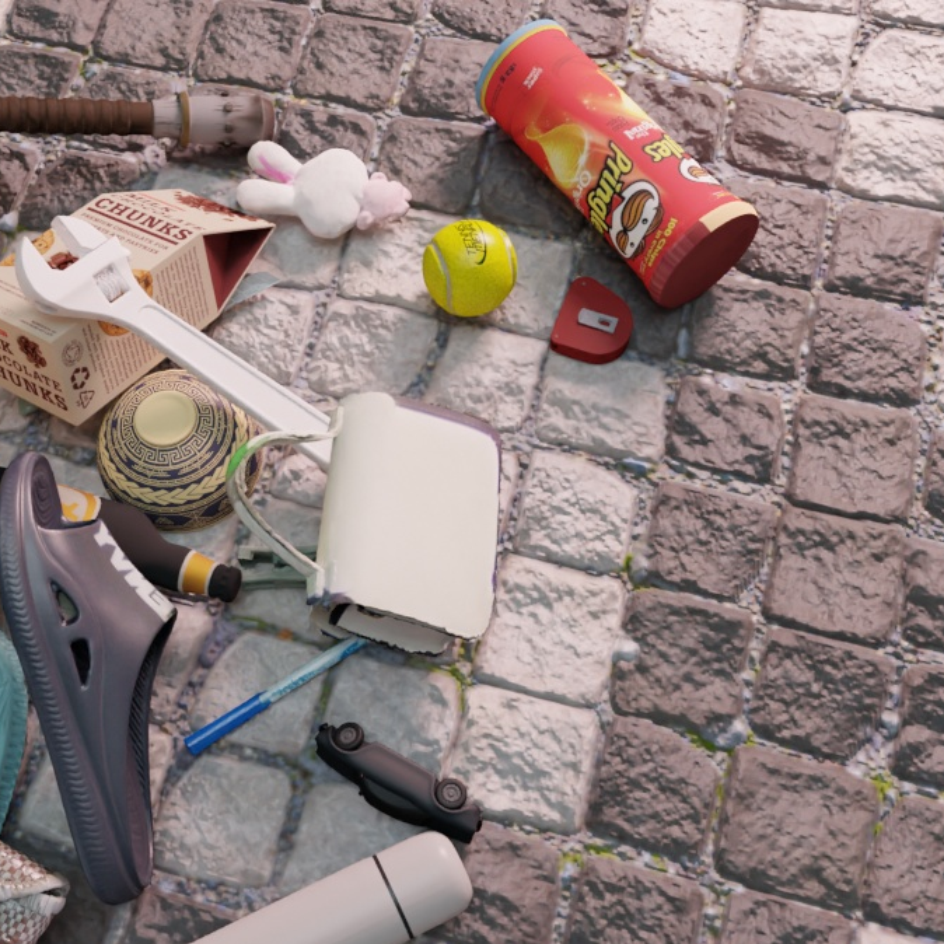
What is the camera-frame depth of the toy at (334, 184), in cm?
93.8
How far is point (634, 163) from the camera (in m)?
0.862
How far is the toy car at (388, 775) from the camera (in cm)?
76.5
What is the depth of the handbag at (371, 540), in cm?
79.5
